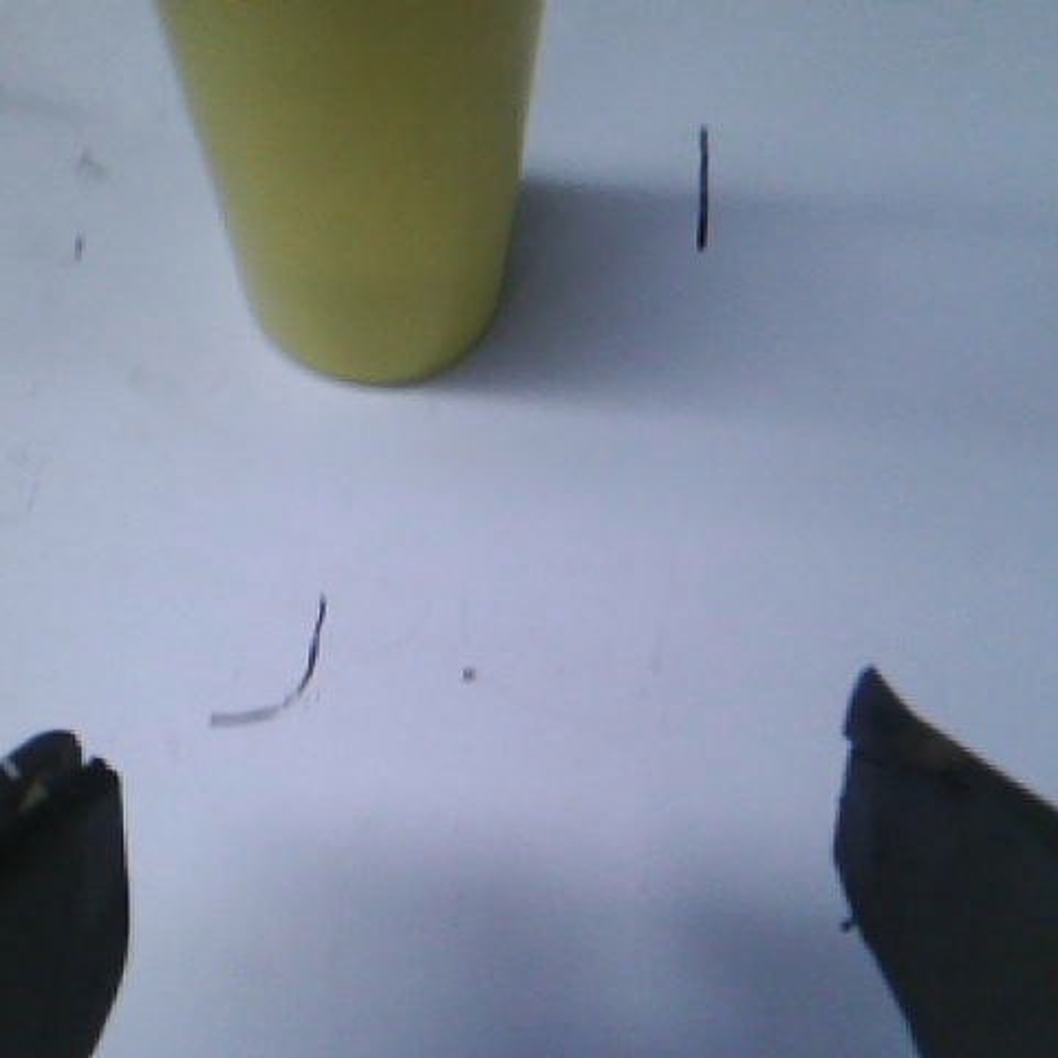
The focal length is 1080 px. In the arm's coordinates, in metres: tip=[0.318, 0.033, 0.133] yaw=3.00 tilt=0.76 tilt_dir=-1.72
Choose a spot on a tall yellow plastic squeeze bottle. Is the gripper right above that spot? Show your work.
Tall yellow plastic squeeze bottle: at (358, 122)
Spot straight below the gripper: (473, 883)
Gap right in the image ~ -0.016 m
Gap up in the image ~ 0.105 m
Image right, in the arm's axes = (cos(yaw), sin(yaw)) = (cos(3.00), sin(3.00)) = (-0.990, 0.141)
Image up, in the arm's axes = (-sin(yaw), cos(yaw)) = (-0.141, -0.990)
Move = gap right * image right + gap up * image up = -0.016 * (-0.990, 0.141) + 0.105 * (-0.141, -0.990) = (0.001, -0.106) m
New position = tip + move = (0.318, 0.033) + (0.001, -0.106) = (0.319, -0.073) m
Distance to move = sqrt(0.001**2 + (-0.106)**2) = 0.106 m
Lined up (within 0.02 m)? 0.106 >= 0.02, so no
